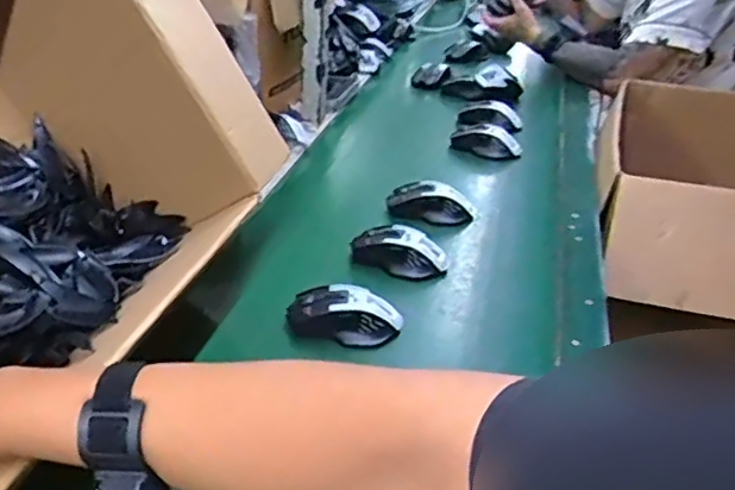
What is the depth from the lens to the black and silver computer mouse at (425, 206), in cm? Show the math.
Opposite edges: (386, 198), (475, 214)
Actual size across the line of sight: about 12.3 cm
Size in the image = sqrt((475 - 386)^2 + (214 - 198)^2) = 90 px
Focal length: about 680 px
Depth = focal length * actual size / size in the image = 680 * 12.3 / 90 = 92.9 cm
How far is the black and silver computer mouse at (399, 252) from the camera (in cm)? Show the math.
Opposite edges: (351, 241), (448, 267)
Actual size across the line of sight: about 12.0 cm
Size in the image = sqrt((448 - 351)^2 + (267 - 241)^2) = 100 px
Depth = focal length * actual size / size in the image = 680 * 12.0 / 100 = 81.6 cm
